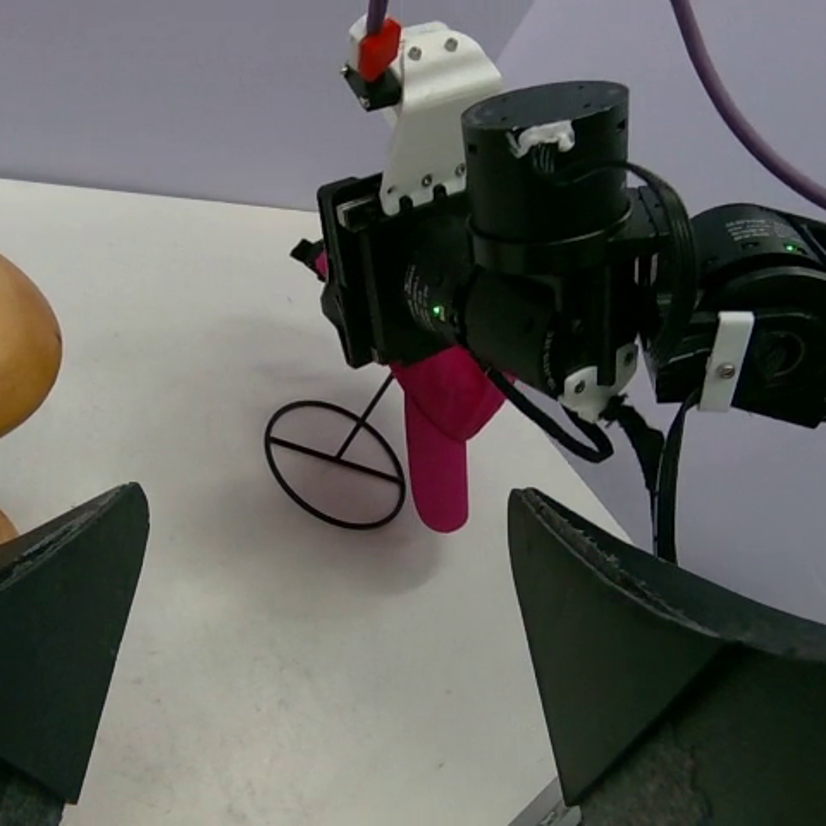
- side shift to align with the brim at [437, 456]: Right 0.06 meters.
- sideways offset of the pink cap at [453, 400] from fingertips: Right 0.07 meters.
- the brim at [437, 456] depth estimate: 0.49 meters.
